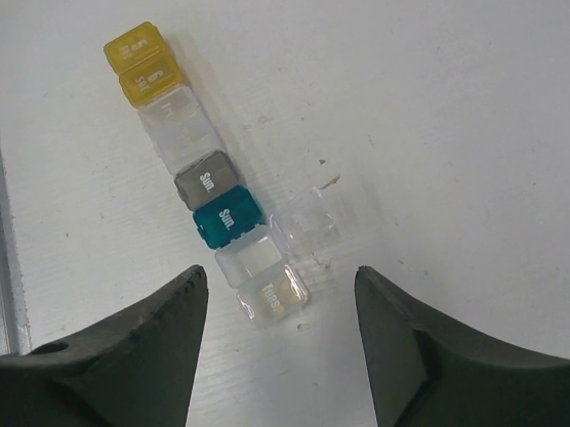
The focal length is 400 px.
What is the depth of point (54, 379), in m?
0.050
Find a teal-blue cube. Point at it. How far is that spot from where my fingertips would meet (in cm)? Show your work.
Where the fingertips would meet: pixel (281, 275), depth ≈ 14.9 cm
Teal-blue cube: pixel (233, 214), depth ≈ 25.2 cm
Forward = object depth − fingertip depth = 25.2 − 14.9 = 10.3 cm
Right of the fingertips ≈ -3.2 cm
Down from the fingertips ≈ -2.6 cm
Total distance = √(forward² + right² + down²) = √(10.3² + (-3.2)² + (-2.6)²) = 11.1 cm
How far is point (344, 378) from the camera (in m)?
0.248
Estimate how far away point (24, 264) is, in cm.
28.6
